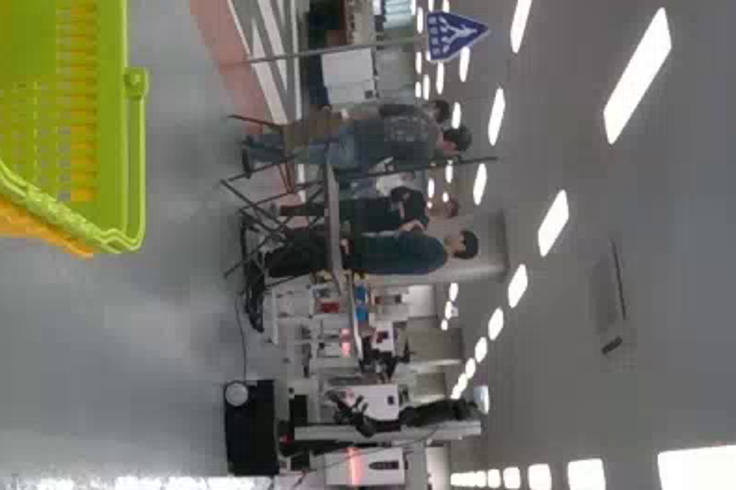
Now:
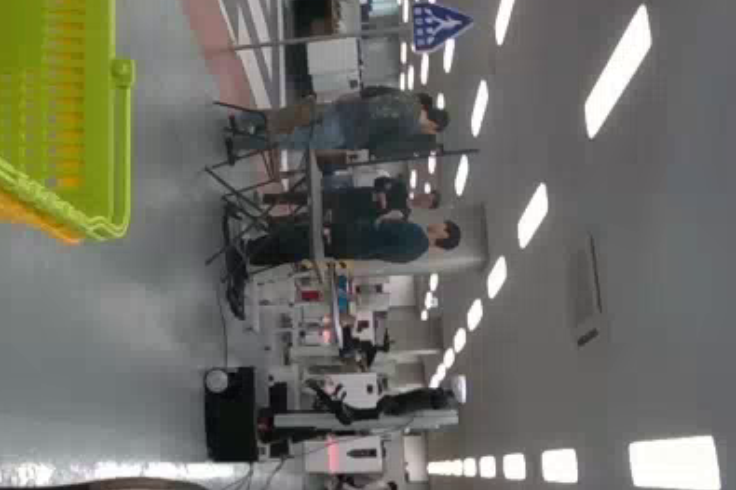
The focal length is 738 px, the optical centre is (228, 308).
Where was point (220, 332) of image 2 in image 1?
[239, 346]
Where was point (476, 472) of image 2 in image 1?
[500, 483]
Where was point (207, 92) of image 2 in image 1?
[222, 106]
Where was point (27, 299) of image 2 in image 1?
[45, 314]
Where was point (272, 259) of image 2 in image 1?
[291, 271]
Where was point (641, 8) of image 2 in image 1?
[661, 10]
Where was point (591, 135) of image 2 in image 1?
[611, 140]
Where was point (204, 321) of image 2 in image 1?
[222, 335]
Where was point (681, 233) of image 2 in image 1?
[706, 238]
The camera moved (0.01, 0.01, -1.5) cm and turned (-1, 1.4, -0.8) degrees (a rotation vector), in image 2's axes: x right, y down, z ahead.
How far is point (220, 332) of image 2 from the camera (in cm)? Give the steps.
Same point in image 1: (239, 346)
Lens distortion: small
Without the rotation = (239, 346) rotated by (1, -1.4, 0.8) degrees = (221, 333)
Parallax in x = 221 − 220 = 1 px, too small to triangulate
Estimated depth ≈ 518.2 cm
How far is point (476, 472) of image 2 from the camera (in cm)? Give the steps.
Same point in image 1: (500, 483)
Lens distortion: small
Without the rotation = (500, 483) rotated by (1, -1.4, 0.8) degrees = (476, 472)
Parallax in x = 476 − 476 = 0 px, too small to triangulate
Estimated depth ≈ 793.8 cm
